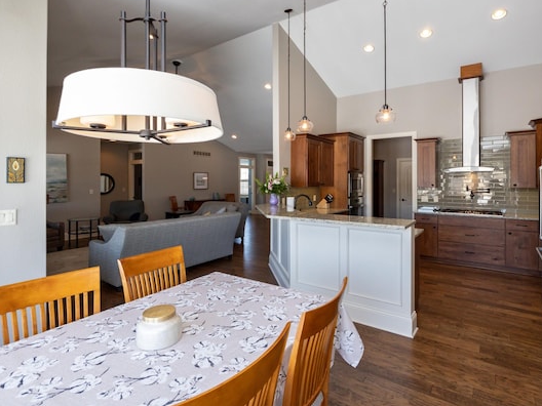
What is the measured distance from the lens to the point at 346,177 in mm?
5986

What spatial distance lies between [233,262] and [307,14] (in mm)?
4279

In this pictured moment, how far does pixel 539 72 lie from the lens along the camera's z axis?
459 centimetres

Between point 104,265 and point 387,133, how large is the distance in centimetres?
542

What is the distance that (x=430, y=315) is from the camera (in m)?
3.09

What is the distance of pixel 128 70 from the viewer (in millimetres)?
1069

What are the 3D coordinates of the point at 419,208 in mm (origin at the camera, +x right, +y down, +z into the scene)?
(2870, 107, 5704)

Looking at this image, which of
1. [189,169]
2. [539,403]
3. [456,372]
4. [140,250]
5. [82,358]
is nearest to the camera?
[82,358]

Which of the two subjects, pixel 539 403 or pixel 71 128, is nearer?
pixel 71 128

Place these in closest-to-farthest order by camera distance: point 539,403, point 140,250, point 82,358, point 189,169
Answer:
1. point 82,358
2. point 539,403
3. point 140,250
4. point 189,169

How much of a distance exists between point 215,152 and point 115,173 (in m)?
3.45

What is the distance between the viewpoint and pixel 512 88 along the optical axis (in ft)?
15.8

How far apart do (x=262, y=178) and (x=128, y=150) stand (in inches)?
205

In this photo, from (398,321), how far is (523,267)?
2987 mm

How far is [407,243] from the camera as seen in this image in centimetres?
272

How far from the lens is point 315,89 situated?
6.01 metres

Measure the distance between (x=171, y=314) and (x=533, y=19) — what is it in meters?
5.74

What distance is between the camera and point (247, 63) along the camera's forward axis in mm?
6691

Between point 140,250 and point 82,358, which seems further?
point 140,250

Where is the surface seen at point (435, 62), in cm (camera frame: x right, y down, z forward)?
(286, -245, 508)

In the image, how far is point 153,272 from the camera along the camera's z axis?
207 cm

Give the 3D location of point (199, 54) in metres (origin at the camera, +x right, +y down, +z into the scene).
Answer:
(-1.47, -3.12, 6.52)
